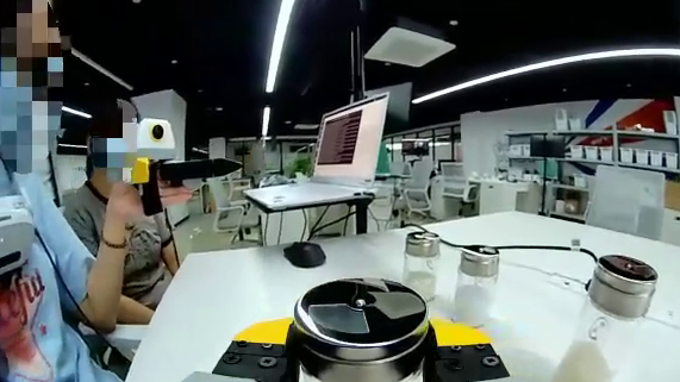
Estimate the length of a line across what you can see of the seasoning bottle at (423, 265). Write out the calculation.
Actual size: about 4.4 cm
Edges: (403, 264), (436, 267)
Apparent size = sqrt((436 - 403)^2 + (267 - 264)^2) = 33 px
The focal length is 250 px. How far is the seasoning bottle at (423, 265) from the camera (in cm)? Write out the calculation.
Depth = focal length * actual size / apparent size = 250 * 4.4 / 33 = 33.3 cm
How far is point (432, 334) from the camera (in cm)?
8.6
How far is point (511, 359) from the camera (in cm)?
18.1
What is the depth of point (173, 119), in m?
3.410
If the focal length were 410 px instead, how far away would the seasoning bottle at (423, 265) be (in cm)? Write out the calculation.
Depth = focal length * actual size / apparent size = 410 * 4.4 / 33 = 54.7 cm
